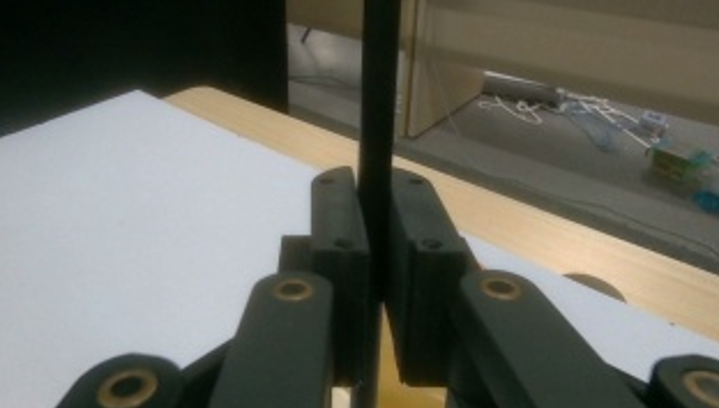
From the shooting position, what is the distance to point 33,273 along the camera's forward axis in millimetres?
342

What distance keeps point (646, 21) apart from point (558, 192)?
1.867ft

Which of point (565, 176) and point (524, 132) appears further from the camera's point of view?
point (524, 132)

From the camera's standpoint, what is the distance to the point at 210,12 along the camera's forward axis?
1.270m

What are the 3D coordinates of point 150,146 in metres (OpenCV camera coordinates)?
(-0.213, -0.059, 0.493)

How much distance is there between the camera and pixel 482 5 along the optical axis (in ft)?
4.745

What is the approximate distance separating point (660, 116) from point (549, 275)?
81.33 inches

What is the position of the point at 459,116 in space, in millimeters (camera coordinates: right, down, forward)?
(400, -356, 2049)

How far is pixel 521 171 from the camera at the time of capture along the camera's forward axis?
5.702 ft

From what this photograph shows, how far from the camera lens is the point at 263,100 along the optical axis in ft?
4.837

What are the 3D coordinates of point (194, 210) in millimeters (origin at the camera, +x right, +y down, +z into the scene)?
(-137, 6, 408)

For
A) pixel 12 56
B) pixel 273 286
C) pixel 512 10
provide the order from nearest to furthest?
pixel 273 286, pixel 12 56, pixel 512 10

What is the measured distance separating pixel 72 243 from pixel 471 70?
1812mm

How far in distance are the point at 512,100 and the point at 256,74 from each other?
1.215 m

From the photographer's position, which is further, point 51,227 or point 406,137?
point 406,137

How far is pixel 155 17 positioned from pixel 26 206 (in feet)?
2.864

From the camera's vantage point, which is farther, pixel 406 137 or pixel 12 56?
pixel 406 137

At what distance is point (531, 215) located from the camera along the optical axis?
45.3cm

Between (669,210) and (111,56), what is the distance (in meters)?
1.623

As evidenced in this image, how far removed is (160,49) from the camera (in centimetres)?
116.9

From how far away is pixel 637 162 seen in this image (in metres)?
1.813

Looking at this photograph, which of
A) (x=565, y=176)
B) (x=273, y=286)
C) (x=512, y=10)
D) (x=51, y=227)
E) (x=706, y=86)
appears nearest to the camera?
(x=273, y=286)

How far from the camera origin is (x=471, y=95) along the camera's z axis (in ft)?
6.788
